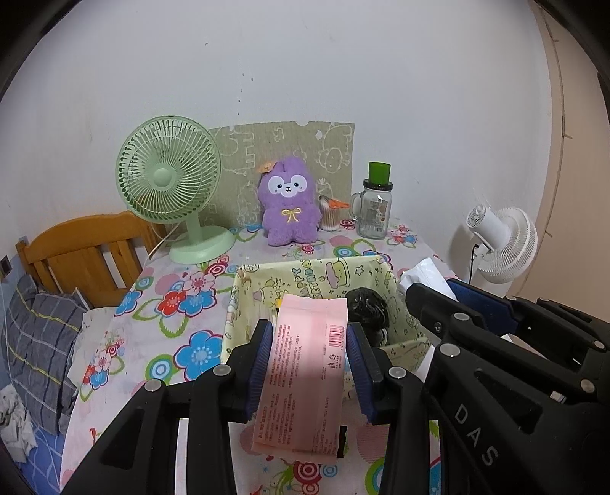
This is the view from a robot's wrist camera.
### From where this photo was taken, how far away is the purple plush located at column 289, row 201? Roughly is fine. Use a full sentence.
Relative to the camera, the purple plush located at column 289, row 201 sits at a depth of 20 in.

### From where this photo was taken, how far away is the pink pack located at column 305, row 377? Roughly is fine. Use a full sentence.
Relative to the camera, the pink pack located at column 305, row 377 sits at a depth of 4 in.

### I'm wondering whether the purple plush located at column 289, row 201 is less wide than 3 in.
nope

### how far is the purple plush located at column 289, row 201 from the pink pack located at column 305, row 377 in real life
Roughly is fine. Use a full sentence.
In the real scene, the pink pack located at column 305, row 377 and the purple plush located at column 289, row 201 are separated by 18 in, point to point.

